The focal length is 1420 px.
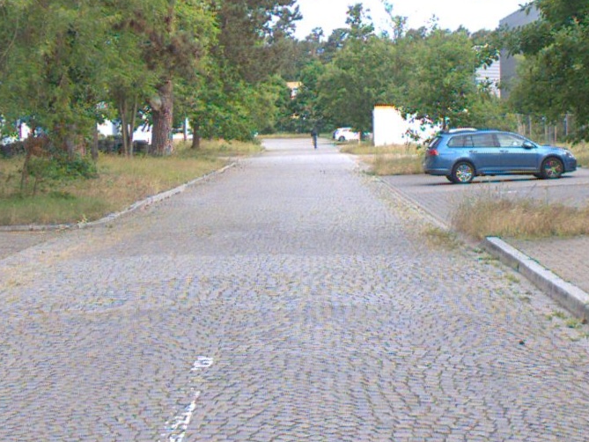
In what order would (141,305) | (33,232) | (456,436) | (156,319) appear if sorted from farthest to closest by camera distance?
1. (33,232)
2. (141,305)
3. (156,319)
4. (456,436)

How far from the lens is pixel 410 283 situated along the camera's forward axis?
14755mm

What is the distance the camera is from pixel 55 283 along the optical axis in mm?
15193

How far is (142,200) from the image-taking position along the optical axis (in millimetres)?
32078

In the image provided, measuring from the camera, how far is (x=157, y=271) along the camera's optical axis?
15.9m

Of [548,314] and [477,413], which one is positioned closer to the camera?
[477,413]

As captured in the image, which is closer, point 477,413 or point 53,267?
point 477,413

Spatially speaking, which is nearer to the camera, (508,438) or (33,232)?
(508,438)

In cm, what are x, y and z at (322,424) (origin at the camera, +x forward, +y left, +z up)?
(747, -15, -101)

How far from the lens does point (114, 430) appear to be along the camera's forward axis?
24.4 feet

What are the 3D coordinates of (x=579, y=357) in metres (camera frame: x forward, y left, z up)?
(10.13, -2.02, -0.92)

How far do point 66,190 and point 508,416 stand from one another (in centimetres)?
2440

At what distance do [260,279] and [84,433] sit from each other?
7.50 metres

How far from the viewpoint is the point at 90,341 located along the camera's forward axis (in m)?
10.8

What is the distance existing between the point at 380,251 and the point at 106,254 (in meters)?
3.65

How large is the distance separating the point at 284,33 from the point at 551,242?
160 feet

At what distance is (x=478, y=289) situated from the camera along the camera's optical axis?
14.3 m

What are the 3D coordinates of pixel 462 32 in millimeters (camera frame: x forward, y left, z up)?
(52441, -6258, 6678)

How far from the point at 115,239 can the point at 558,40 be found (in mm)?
7321

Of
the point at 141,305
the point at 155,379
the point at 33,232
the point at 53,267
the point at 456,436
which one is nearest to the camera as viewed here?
the point at 456,436

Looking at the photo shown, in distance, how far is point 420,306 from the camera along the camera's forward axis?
1289 cm

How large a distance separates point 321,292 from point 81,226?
1170 centimetres

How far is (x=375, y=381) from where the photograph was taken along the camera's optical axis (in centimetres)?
886
